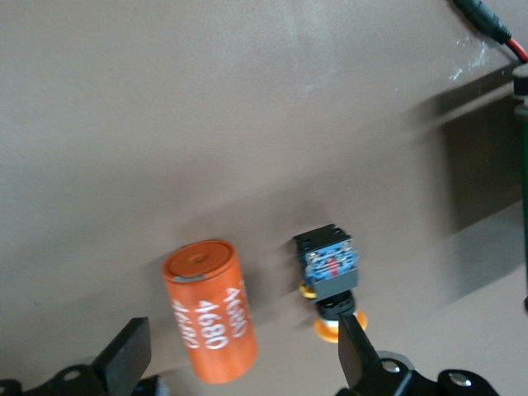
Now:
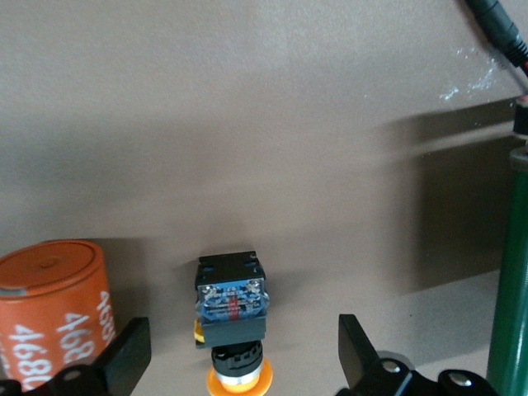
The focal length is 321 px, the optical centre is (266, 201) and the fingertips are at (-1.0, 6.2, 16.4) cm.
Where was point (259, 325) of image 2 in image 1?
[353, 276]
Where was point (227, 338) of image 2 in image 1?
[331, 290]
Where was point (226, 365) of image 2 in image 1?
[334, 311]
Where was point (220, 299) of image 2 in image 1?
[323, 260]
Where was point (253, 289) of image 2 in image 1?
[346, 248]
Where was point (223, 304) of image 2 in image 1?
[326, 264]
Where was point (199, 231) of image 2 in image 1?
[291, 216]
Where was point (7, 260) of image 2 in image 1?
[172, 261]
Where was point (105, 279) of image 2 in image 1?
[239, 263]
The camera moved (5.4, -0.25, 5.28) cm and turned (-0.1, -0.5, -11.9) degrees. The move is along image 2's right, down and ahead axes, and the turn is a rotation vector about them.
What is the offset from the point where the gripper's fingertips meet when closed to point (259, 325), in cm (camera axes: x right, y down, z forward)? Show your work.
Same point in image 1: (353, 276)
Lens distortion: small
With the camera's turn undone = (353, 276) rotated by (0.1, 0.5, 11.9) degrees = (339, 292)
Parallax in x = 339 - 259 = 80 px
Pixels from centre = 339 - 266 = 73 px
Depth = (focal length * move right - pixels from centre * move ahead) / parallax = (321 * 5.4 - 73 * 5.28) / 80 = (1733.4 - 385.44) / 80 = 1347.96 / 80 = 16.8 cm
Right of the camera = (x - centre x) * depth / focal length = (259 - 266) * 16.8 / 321 = -0.4 cm
Down from the camera = (y - centre y) * depth / focal length = (325 - 201) * 16.8 / 321 = 6.5 cm
From the fingertips = (right, down, depth) - fingertips = (-0.4, 6.5, 16.8) - (-1.0, 6.2, 16.4) = (0.6, 0.3, 0.4) cm
Would the fingertips close on that exact spot? yes
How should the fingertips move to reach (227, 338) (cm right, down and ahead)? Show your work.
Same point in image 1: (331, 290)
Lens distortion: small
With the camera's turn undone = (331, 290) rotated by (0.1, 0.5, 11.9) degrees = (314, 301)
Parallax in x = 314 - 227 = 87 px
Pixels from centre = 314 - 266 = 48 px
Depth = (focal length * move right - pixels from centre * move ahead) / parallax = (321 * 5.4 - 48 * 5.28) / 87 = (1733.4 - 253.44) / 87 = 1479.96 / 87 = 17.0 cm
Right of the camera = (x - centre x) * depth / focal length = (227 - 266) * 17.0 / 321 = -2.1 cm
Down from the camera = (y - centre y) * depth / focal length = (338 - 201) * 17.0 / 321 = 7.3 cm
From the fingertips = (right, down, depth) - fingertips = (-2.1, 7.3, 17.0) - (-1.0, 6.2, 16.4) = (-1.1, 1.1, 0.6) cm
Would the fingertips close on that exact spot? maybe
